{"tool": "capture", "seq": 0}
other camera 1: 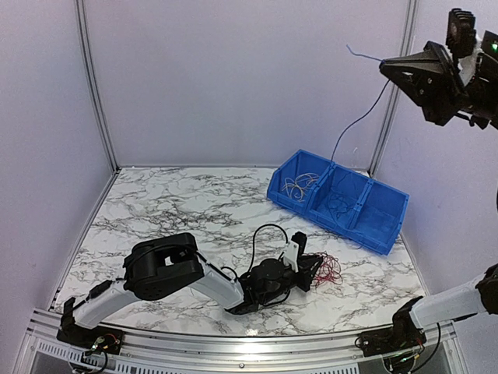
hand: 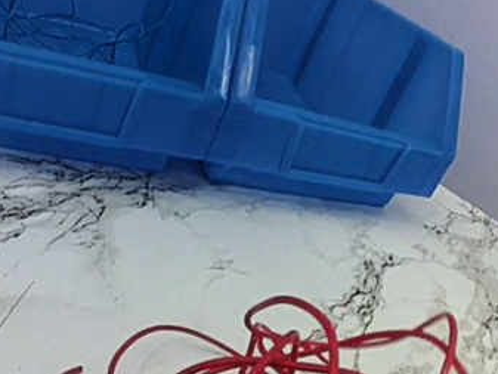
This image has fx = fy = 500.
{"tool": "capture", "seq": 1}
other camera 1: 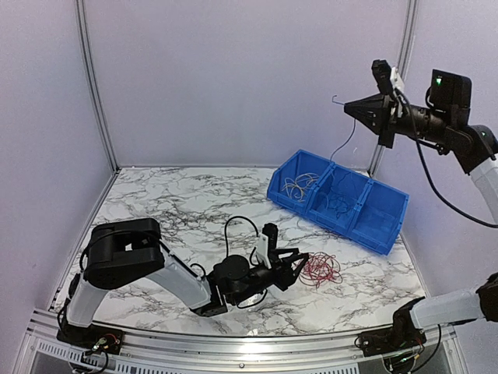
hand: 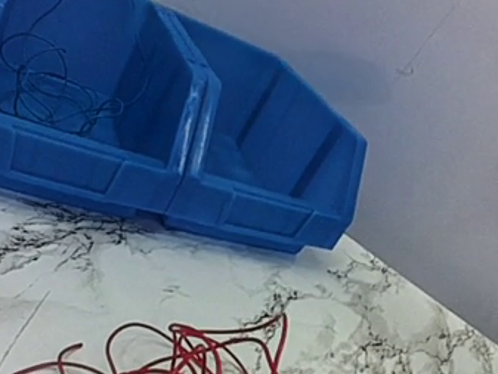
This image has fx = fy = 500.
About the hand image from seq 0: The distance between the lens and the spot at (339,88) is 39 centimetres.
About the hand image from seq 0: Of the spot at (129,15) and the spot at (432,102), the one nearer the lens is the spot at (432,102).
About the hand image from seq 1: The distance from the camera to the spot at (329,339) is 34 centimetres.
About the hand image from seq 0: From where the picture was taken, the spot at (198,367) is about 16 centimetres away.
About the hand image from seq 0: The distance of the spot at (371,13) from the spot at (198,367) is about 30 centimetres.
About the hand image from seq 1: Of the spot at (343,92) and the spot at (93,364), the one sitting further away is the spot at (343,92).
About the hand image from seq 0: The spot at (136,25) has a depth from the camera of 40 centimetres.
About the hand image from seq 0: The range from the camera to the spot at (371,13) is 36 centimetres.
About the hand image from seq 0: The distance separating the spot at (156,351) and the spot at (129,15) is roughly 32 centimetres.
